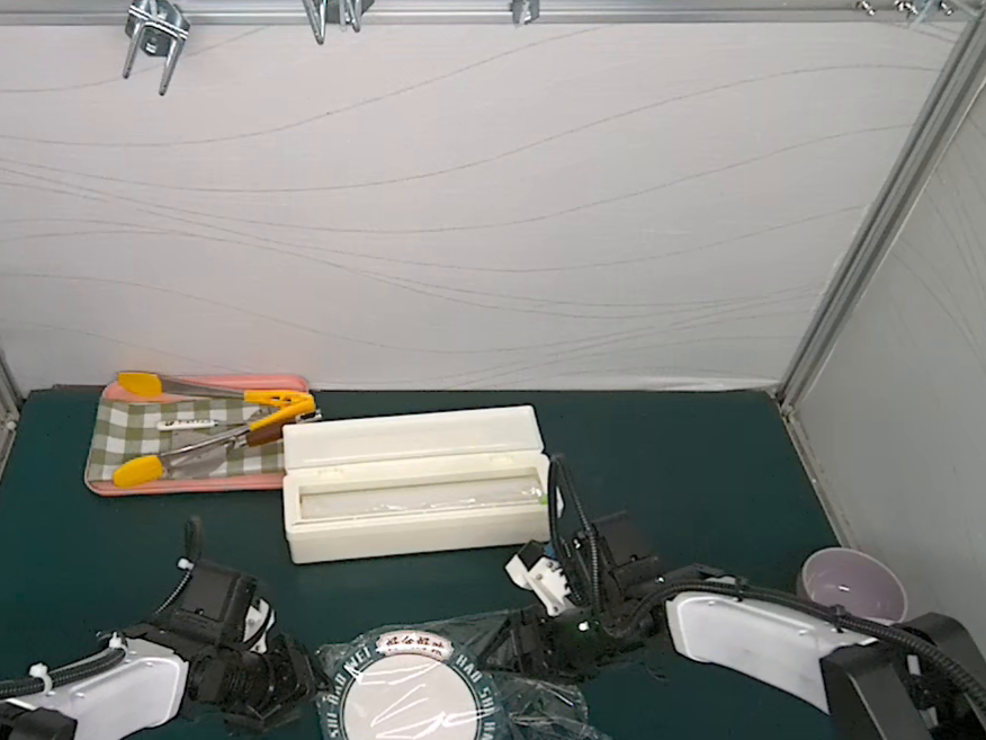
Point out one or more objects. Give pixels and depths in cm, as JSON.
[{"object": "yellow handled tongs", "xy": [266, 415], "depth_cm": 116.4}, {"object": "pink tray checkered cloth", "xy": [191, 437], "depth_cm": 116.3}]
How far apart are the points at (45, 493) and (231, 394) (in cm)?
29.2
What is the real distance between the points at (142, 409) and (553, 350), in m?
0.608
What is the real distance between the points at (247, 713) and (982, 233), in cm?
93.7
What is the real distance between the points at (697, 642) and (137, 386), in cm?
87.1
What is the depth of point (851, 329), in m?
1.144
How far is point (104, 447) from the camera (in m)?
1.146
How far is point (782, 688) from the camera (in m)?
0.577
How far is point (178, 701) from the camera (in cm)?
65.4
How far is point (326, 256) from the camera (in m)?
1.105
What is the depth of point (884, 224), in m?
1.034
